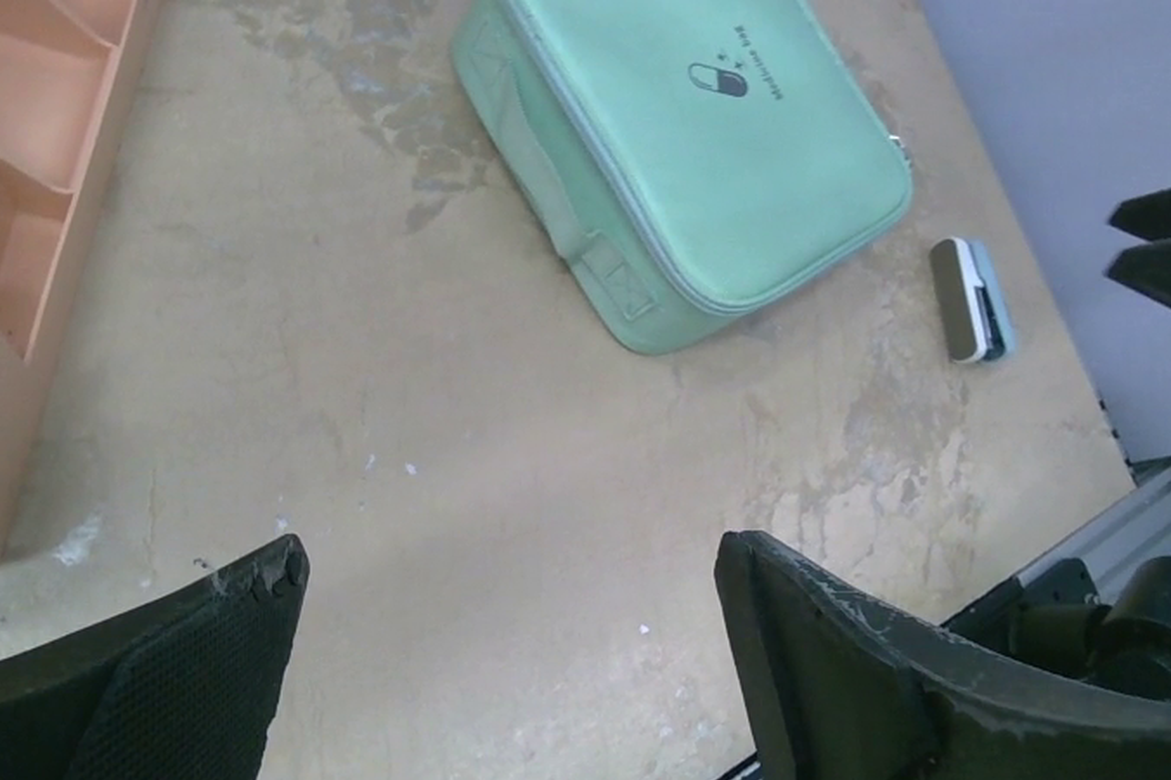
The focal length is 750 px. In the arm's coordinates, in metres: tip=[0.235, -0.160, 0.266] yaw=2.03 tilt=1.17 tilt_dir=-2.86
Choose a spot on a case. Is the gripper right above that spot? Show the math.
Case: at (704, 156)
Spot straight below the gripper: (345, 612)
Gap right in the image ≈ 0.160 m
Gap up in the image ≈ 0.248 m
Image right, in the arm's axes = (cos(yaw), sin(yaw)) = (cos(2.03), sin(2.03)) = (-0.443, 0.896)
Image up, in the arm's axes = (-sin(yaw), cos(yaw)) = (-0.896, -0.443)
Move = gap right * image right + gap up * image up = 0.160 * (-0.443, 0.896) + 0.248 * (-0.896, -0.443) = (-0.293, 0.033) m
Goal = tip + move = (0.235, -0.160) + (-0.293, 0.033) = (-0.058, -0.127) m
Distance to move = sqrt((-0.293)^2 + 0.033^2) = 0.295 m
Lined up (within 0.02 m)? 0.295 >= 0.02, so no
